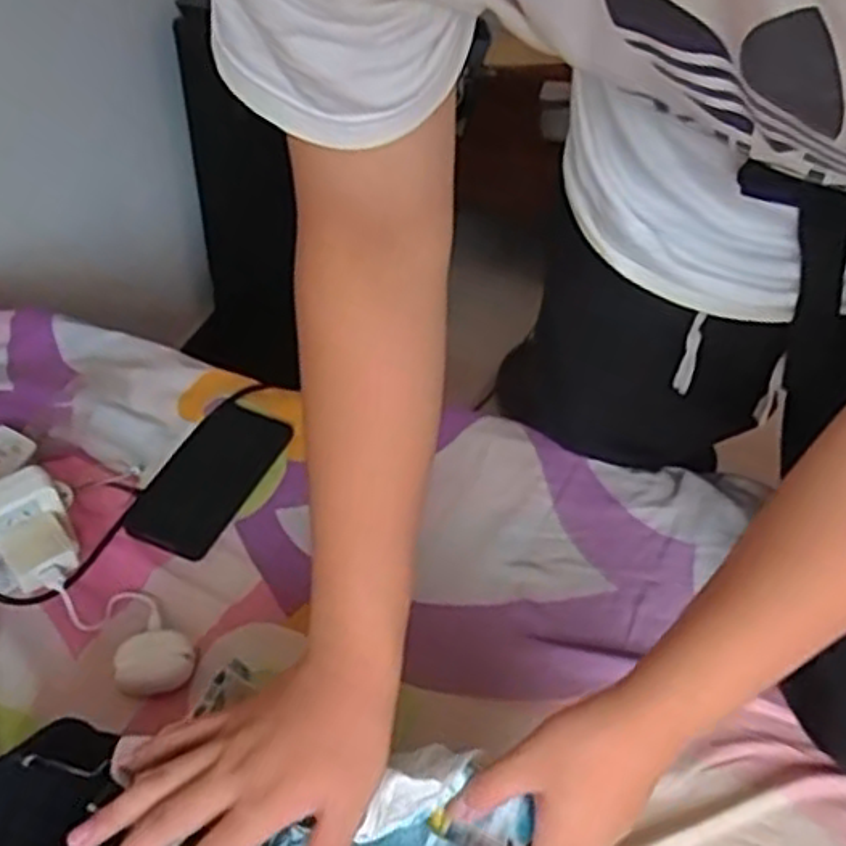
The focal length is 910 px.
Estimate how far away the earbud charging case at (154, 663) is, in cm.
68.4
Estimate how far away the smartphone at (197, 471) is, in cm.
82.4
